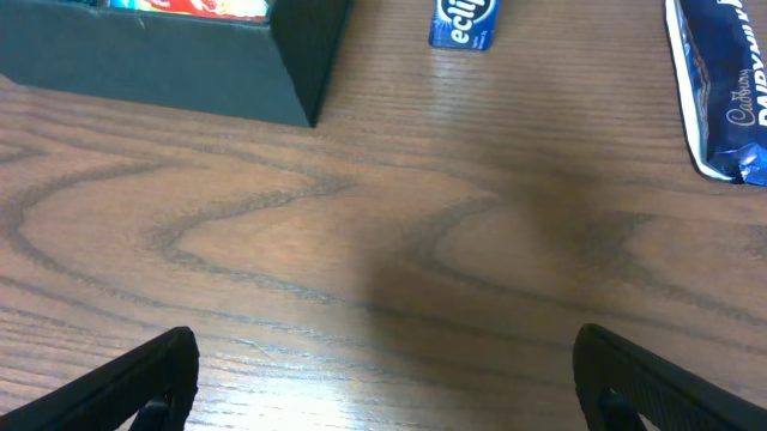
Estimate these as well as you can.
From the fingertips, the distance to the small blue packet at <464, 19> comes to 20.2 cm.
Distance from the fingertips to the matte dark square cardboard box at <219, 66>: 16.4 cm.
Pointing the fingers straight at the dark blue chocolate bar wrapper at <712, 37> calls for a shift of 18.3 cm to the right and 7.1 cm up.
The forward offset of the dark blue chocolate bar wrapper at <712, 37> from the gripper's fingertips along the approach axis is 16.5 cm.
